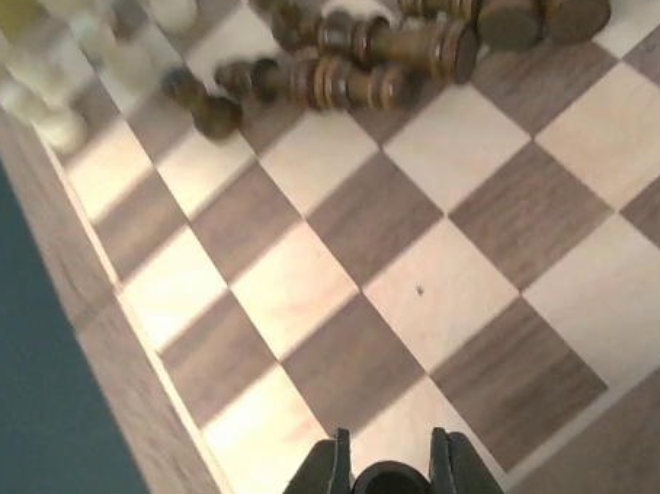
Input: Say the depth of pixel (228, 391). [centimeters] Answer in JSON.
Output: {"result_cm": 16.3}
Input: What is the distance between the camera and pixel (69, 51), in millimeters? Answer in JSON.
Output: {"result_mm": 247}
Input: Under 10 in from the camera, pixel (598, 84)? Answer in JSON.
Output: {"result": true}
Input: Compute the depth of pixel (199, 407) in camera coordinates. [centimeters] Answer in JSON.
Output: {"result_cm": 16.5}
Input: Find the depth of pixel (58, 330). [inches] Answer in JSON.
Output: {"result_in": 9.1}
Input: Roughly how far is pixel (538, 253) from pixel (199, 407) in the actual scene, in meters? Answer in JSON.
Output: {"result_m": 0.103}
